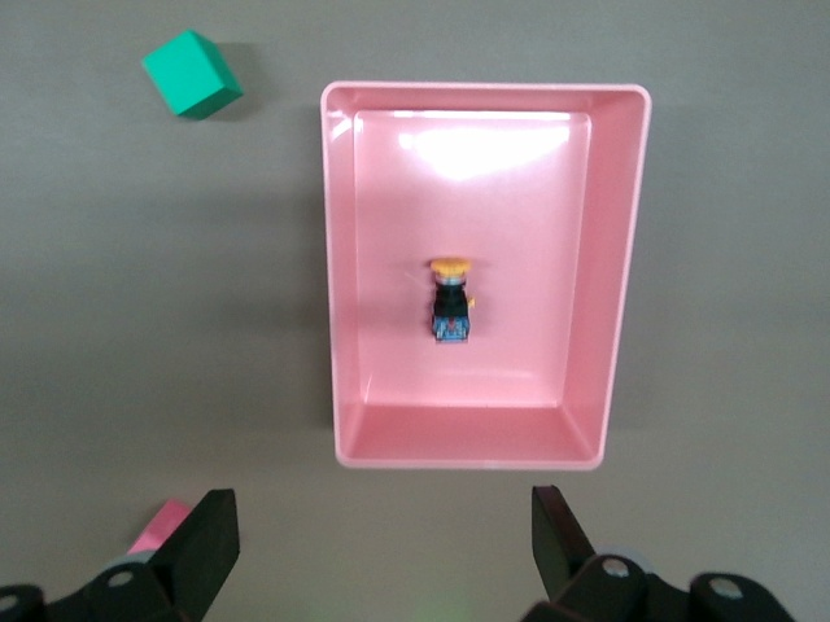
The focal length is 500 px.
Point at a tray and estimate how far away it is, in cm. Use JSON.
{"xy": [467, 450], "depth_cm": 47.6}
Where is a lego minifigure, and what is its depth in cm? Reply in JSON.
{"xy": [451, 301], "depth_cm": 48.3}
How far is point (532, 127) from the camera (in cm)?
45.6
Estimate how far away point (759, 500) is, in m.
0.576
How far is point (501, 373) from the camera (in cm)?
53.2
